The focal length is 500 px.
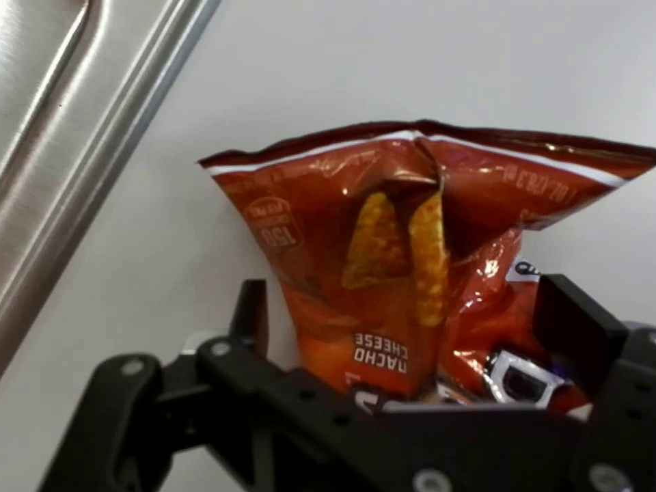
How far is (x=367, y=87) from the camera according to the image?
18.6 centimetres

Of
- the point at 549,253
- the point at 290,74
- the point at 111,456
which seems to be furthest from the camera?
the point at 549,253

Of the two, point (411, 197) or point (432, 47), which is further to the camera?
point (432, 47)

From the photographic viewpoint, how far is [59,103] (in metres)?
0.18

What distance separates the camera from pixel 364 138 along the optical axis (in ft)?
0.49

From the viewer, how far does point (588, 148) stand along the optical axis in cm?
13.6

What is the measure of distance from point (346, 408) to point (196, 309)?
0.13m

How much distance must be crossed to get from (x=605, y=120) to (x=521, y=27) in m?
0.05

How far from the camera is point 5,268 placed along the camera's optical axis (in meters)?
0.19

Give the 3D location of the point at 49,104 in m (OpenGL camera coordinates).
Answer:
(-0.103, 0.052, -0.181)

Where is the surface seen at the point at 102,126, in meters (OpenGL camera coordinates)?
(-0.083, 0.044, -0.181)

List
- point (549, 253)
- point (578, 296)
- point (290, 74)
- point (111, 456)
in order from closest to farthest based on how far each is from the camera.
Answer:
point (111, 456) → point (578, 296) → point (290, 74) → point (549, 253)

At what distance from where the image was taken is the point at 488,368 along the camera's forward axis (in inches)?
6.41

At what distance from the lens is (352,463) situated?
7.3 cm

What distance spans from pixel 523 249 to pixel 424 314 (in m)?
0.09

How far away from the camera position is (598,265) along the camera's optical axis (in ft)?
0.70

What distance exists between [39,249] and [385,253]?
13.6 centimetres

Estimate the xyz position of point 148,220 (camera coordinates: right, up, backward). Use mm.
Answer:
(-70, 10, -193)

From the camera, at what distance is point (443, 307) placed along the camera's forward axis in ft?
0.47

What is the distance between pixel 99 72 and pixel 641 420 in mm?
187

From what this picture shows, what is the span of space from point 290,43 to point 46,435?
0.639 feet

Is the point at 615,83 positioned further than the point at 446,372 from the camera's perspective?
Yes

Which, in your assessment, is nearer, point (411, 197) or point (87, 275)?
point (411, 197)
